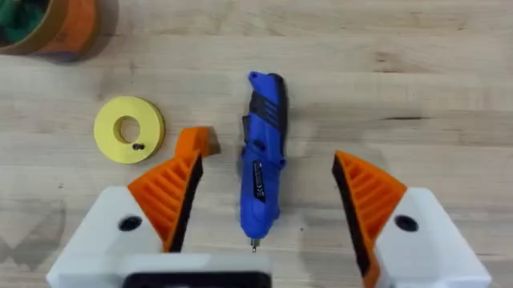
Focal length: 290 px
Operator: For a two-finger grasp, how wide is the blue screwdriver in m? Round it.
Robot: 0.05 metres
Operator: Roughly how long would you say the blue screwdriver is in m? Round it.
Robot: 0.21 metres
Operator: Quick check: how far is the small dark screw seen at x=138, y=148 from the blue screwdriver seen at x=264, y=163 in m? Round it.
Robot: 0.16 metres
